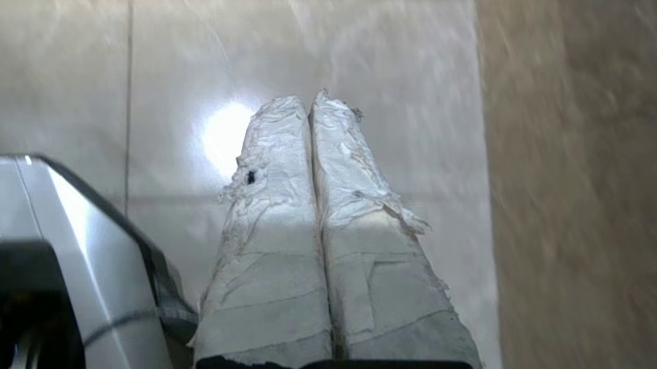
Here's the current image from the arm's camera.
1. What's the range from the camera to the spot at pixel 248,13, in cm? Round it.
75 centimeters.
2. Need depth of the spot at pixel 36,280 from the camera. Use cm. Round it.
49 centimeters.
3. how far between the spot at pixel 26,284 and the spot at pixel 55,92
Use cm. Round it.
33 centimeters.
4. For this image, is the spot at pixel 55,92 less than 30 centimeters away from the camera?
No.
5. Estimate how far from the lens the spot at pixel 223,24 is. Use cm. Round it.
74 centimeters.
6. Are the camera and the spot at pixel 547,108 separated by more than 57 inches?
No.
